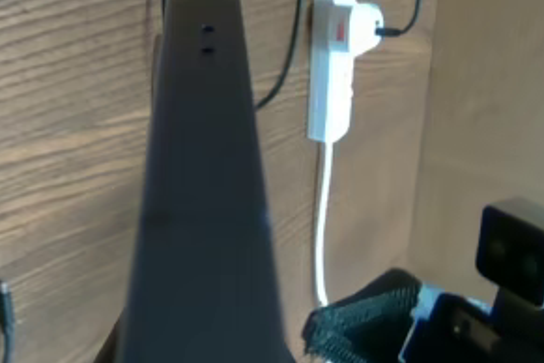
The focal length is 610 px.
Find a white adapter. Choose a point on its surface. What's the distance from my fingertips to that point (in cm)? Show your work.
Where the fingertips would meet: at (201, 320), depth ≈ 9.5 cm
White adapter: at (348, 19), depth ≈ 58.8 cm
Forward = object depth − fingertip depth = 58.8 − 9.5 = 49.3 cm
Right of the fingertips ≈ 13.7 cm
Down from the fingertips ≈ -11.7 cm
Total distance = √(forward² + right² + down²) = √(49.3² + 13.7² + (-11.7)²) = 52.5 cm
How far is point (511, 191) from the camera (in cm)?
91.7
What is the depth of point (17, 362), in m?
0.39
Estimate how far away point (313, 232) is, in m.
0.72
